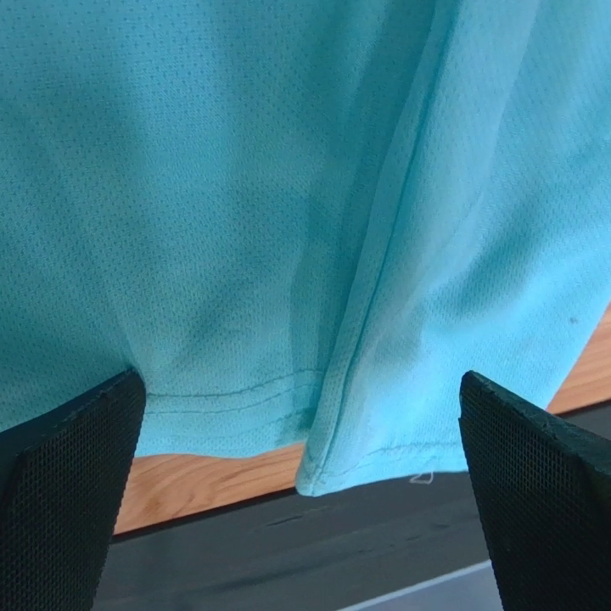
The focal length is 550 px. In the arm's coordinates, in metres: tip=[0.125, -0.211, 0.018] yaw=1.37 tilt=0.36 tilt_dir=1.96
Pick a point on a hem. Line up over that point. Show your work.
Hem: at (262, 405)
Spot straight below the gripper: (288, 355)
Gap right in the image ≈ -0.009 m
Gap up in the image ≈ -0.018 m
Image right, in the arm's axes = (cos(yaw), sin(yaw)) = (cos(1.37), sin(1.37)) = (0.199, 0.980)
Image up, in the arm's axes = (-sin(yaw), cos(yaw)) = (-0.980, 0.199)
Move = gap right * image right + gap up * image up = -0.009 * (0.199, 0.980) + (-0.018) * (-0.980, 0.199) = (0.016, -0.012) m
Goal = tip + move = (0.125, -0.211) + (0.016, -0.012) = (0.141, -0.223) m
Distance to move = sqrt(0.016^2 + (-0.012)^2) = 0.02000 m
Lined up before the move (within 0.02 m)? 0.02000 >= 0.02, so no
